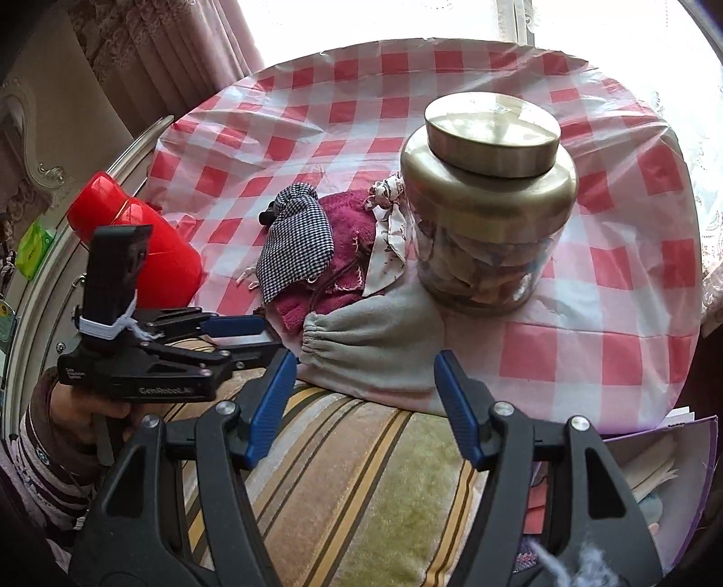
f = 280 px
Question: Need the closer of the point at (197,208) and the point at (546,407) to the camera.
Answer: The point at (546,407).

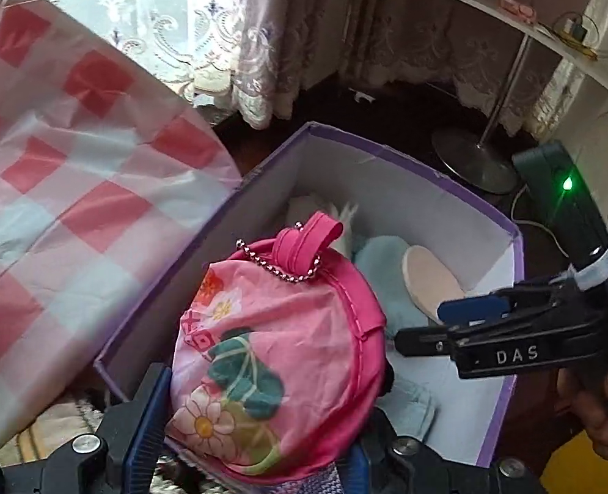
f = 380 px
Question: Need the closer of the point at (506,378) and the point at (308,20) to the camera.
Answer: The point at (506,378).

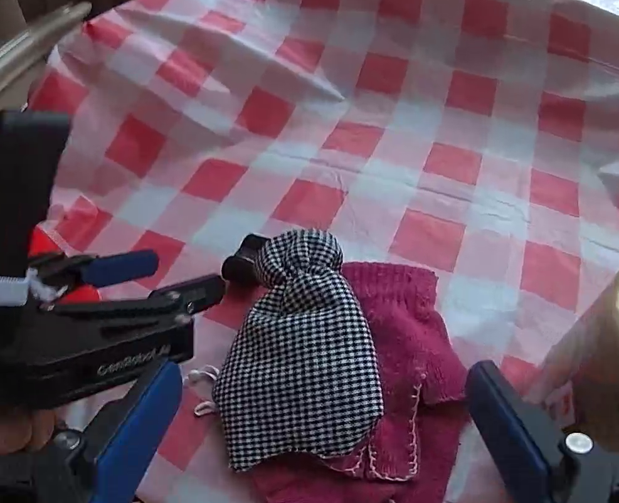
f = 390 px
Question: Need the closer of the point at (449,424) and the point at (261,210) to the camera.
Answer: The point at (449,424).

